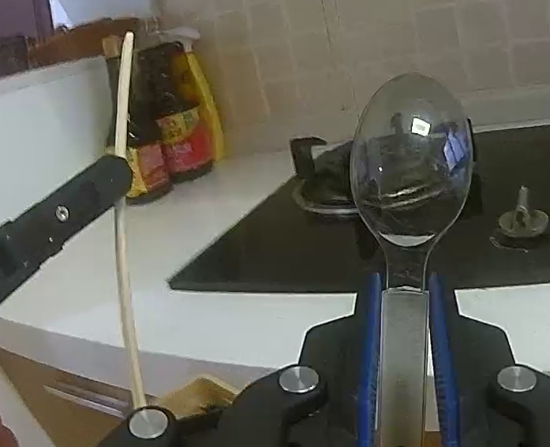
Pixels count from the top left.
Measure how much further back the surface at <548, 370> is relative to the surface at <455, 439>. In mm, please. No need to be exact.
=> 148 mm
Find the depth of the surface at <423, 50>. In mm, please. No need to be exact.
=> 730 mm
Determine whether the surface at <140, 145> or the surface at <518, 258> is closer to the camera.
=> the surface at <518, 258>
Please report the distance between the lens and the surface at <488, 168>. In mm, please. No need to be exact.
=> 508 mm
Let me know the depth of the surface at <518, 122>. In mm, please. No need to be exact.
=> 689 mm
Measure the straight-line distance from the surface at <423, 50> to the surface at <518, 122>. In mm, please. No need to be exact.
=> 197 mm
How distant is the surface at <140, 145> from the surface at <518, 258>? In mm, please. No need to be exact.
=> 602 mm
